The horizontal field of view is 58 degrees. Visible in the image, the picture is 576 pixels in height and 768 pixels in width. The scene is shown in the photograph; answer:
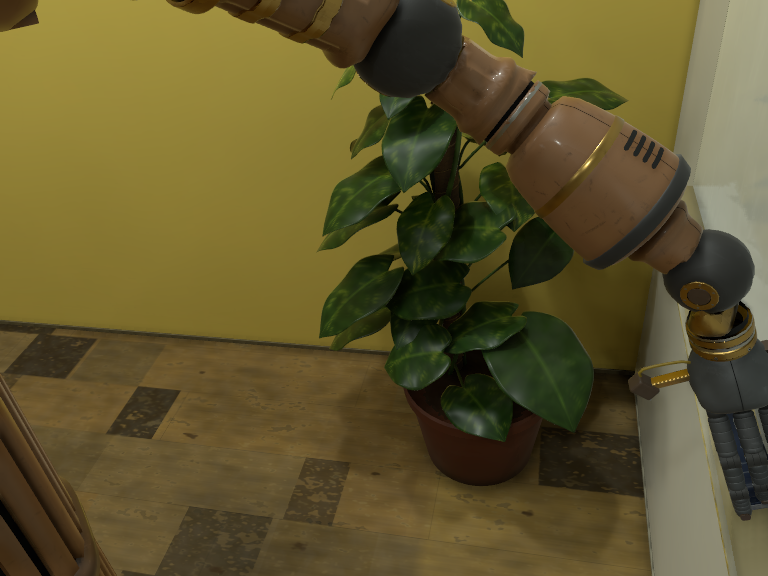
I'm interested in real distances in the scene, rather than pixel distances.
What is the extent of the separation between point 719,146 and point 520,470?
0.94 m

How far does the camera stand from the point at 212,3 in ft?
1.49

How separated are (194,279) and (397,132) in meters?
1.08

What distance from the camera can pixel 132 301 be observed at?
2229mm

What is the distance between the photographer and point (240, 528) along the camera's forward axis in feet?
5.50

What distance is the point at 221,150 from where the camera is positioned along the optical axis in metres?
1.82

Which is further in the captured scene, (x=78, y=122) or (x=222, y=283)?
(x=222, y=283)

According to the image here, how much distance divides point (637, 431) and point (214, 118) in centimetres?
135.0

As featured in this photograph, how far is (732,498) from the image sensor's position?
0.69 m

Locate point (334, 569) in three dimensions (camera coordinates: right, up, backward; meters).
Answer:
(-0.111, -0.633, -1.570)

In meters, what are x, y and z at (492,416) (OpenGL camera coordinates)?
(0.233, -0.276, -1.498)

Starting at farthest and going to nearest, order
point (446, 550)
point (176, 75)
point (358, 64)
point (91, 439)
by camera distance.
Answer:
point (91, 439) → point (176, 75) → point (446, 550) → point (358, 64)

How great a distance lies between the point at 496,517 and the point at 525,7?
3.737 feet

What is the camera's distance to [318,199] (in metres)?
1.85

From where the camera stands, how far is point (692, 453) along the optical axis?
1208 millimetres

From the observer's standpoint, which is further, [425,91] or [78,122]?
[78,122]

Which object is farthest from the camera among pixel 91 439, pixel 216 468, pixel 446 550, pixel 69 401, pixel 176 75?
pixel 69 401

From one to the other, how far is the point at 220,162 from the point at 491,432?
98.5cm

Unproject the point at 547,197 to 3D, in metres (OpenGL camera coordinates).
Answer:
(0.142, 0.079, -0.606)

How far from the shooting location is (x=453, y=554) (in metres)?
1.57

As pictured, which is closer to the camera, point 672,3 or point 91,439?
point 672,3

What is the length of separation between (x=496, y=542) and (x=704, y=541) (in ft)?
1.92

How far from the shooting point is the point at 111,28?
1676mm
